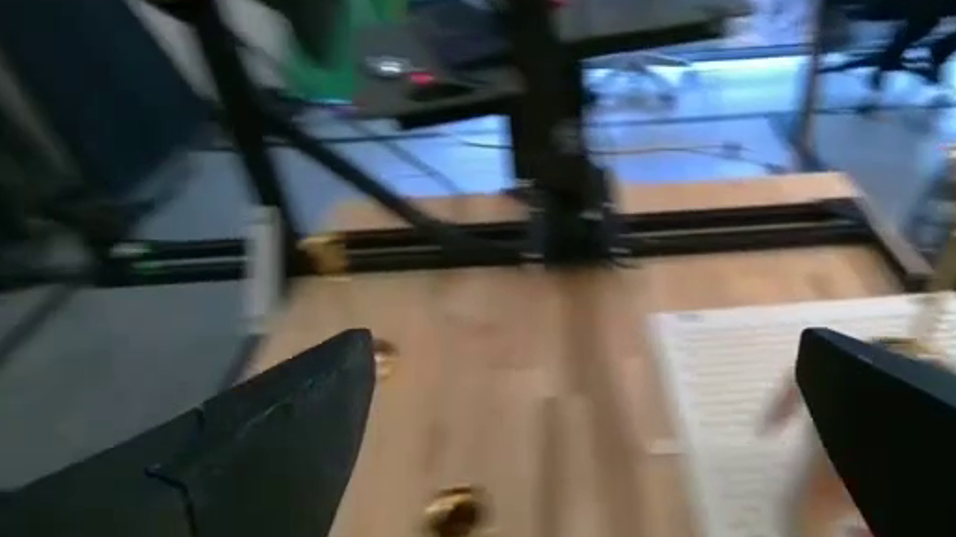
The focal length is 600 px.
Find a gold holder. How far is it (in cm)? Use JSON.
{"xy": [452, 515], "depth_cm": 29.2}
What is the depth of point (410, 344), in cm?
66.4
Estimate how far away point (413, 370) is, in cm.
63.0
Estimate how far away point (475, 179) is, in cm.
265.0
